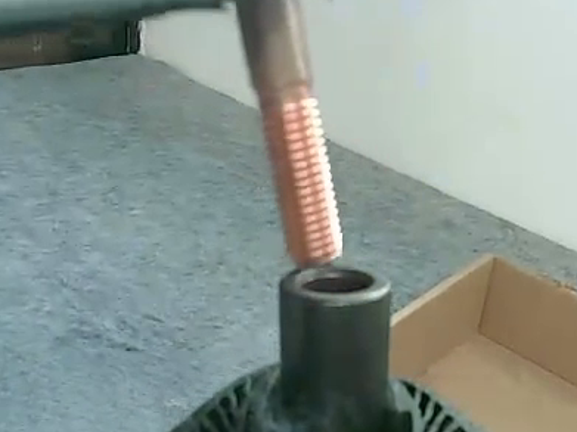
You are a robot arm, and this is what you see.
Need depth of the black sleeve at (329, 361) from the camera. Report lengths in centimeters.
Approximately 10.1 cm
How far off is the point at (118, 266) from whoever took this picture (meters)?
Approximately 0.397 m
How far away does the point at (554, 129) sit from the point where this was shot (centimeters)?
Approximately 45.9 cm
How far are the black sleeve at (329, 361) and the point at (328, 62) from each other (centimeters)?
Approximately 51.7 cm
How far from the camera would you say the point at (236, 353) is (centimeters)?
Approximately 33.5 cm
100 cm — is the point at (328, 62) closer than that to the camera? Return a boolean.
True
